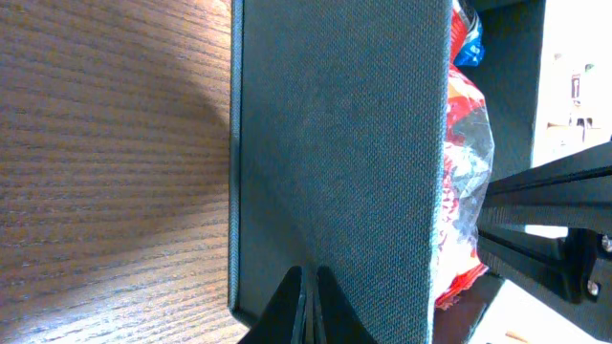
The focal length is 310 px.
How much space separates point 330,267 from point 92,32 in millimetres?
97

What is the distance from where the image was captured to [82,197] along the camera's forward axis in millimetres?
90

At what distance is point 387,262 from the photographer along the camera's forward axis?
3.08 inches

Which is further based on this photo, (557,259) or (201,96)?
(557,259)

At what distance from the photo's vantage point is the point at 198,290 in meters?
0.120

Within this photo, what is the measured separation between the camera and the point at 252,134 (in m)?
0.117

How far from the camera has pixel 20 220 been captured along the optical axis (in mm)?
80

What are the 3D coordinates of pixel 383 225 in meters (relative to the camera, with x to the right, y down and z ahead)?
(0.019, 0.014, 0.078)

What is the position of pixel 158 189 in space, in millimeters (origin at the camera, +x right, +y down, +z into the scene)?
(-51, 6, 106)

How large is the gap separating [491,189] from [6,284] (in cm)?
16.7

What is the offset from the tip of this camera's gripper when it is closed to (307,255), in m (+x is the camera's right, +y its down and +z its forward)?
(0.001, -0.007, 0.003)

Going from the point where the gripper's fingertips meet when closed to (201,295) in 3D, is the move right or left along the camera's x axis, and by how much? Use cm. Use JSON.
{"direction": "left", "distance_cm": 4.1}

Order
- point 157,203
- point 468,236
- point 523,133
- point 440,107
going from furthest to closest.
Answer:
1. point 523,133
2. point 468,236
3. point 157,203
4. point 440,107

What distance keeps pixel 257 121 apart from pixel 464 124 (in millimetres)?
79

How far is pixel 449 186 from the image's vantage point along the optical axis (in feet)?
0.378

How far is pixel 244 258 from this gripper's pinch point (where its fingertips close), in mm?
38

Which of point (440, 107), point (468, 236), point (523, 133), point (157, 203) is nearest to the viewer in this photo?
point (440, 107)

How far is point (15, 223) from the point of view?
7.9 cm

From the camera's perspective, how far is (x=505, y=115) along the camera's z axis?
0.232 meters

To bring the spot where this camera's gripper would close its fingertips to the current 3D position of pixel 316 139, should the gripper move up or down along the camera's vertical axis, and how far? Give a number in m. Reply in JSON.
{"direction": "up", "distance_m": 0.044}

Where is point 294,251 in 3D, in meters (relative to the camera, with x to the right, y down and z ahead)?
(-0.005, 0.026, 0.102)

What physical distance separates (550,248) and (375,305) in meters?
0.113

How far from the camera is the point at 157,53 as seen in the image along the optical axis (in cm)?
10.2

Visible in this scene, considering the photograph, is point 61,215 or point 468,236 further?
point 468,236

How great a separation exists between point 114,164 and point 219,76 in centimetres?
5.0

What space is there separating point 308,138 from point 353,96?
0.020 m

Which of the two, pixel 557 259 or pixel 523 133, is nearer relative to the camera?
pixel 557 259
